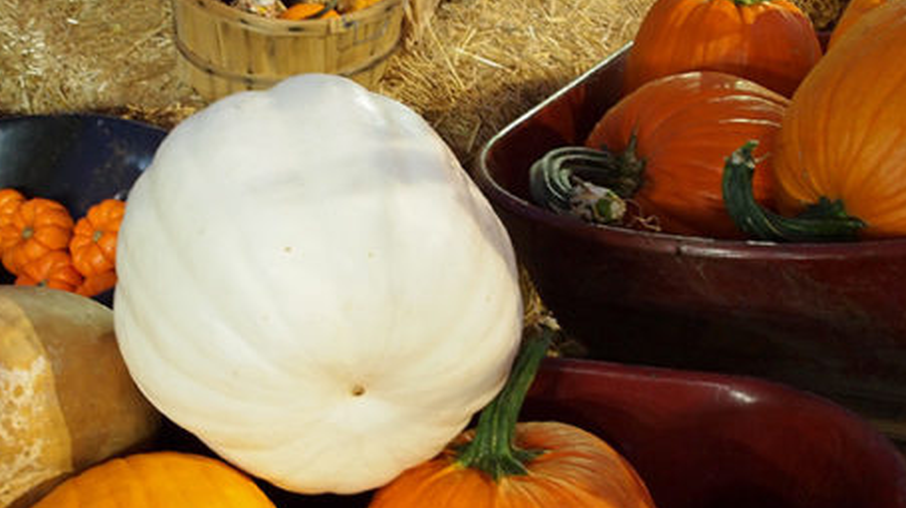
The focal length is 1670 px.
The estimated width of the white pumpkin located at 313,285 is 0.37m.
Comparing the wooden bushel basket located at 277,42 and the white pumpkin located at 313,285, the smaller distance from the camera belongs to the white pumpkin.
